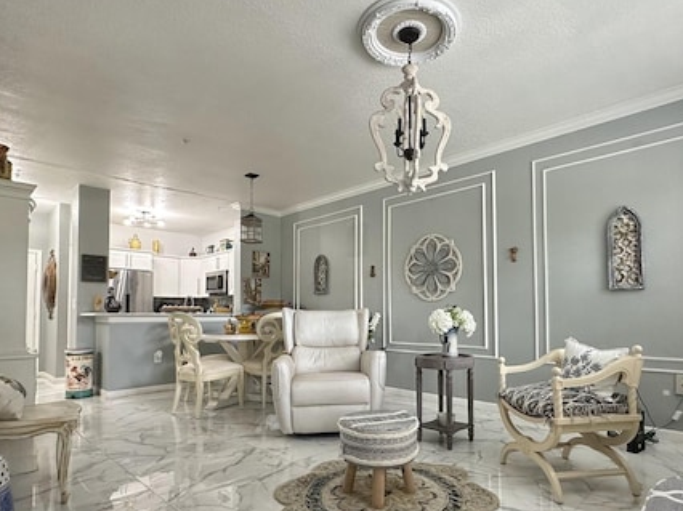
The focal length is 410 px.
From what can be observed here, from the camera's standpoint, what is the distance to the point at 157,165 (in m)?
4.78

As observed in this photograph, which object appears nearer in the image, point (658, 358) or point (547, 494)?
point (547, 494)

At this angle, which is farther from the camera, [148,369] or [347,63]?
[148,369]

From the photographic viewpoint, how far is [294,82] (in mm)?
3107

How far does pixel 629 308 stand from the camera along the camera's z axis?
3045 mm

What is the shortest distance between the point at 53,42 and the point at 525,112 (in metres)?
3.29

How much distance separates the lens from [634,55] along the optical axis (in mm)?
2654

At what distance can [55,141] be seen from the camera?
418cm

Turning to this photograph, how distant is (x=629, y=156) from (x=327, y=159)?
2.79 metres

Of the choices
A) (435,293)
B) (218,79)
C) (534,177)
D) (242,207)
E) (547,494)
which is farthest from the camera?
(242,207)

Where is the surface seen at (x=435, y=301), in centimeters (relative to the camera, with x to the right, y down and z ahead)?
(106, 54, 448)

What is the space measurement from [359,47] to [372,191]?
2714mm

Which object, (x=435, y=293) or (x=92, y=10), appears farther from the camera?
(x=435, y=293)

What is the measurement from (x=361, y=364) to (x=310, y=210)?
3354mm

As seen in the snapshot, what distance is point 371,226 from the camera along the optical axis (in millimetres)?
5322

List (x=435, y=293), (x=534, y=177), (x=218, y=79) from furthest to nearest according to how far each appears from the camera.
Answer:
(x=435, y=293) → (x=534, y=177) → (x=218, y=79)

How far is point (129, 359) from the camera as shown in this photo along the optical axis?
4920 millimetres

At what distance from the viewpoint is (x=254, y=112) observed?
140 inches

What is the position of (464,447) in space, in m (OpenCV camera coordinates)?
(0.89, 1.39, 2.75)

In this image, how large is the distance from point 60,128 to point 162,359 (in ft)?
8.85

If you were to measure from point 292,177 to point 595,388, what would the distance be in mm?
3983

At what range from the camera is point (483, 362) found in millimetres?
3915

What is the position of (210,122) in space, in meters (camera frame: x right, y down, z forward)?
(-1.08, -1.09, 3.74)
